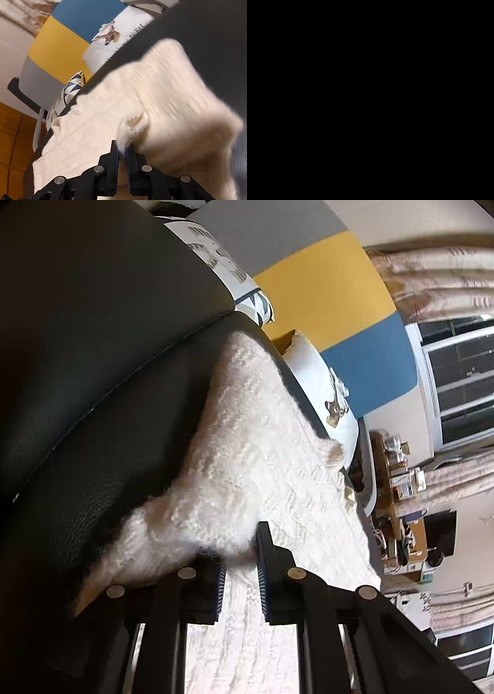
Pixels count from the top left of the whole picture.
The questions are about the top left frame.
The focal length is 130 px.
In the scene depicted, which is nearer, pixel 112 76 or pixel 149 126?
pixel 149 126

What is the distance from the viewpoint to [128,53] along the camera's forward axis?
0.247 metres

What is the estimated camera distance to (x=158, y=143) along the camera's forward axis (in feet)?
0.353

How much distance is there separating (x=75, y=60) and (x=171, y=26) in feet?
2.635

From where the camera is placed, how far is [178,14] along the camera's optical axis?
0.200 m

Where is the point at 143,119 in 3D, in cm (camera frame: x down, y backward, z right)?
(2.0, -12.7, 2.1)

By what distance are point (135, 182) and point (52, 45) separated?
3.218ft

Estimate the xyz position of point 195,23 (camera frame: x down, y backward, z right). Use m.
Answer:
(-0.129, -0.156, 0.117)

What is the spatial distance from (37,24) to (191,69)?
116.3 centimetres

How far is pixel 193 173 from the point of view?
78mm

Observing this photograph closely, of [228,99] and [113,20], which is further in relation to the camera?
[113,20]

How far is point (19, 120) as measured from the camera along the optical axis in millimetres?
1176

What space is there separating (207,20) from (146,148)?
208mm

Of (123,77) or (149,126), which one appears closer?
(149,126)

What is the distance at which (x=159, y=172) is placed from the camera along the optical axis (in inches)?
2.70

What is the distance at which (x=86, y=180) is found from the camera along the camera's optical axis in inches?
2.40

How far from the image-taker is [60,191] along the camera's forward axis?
0.049 meters
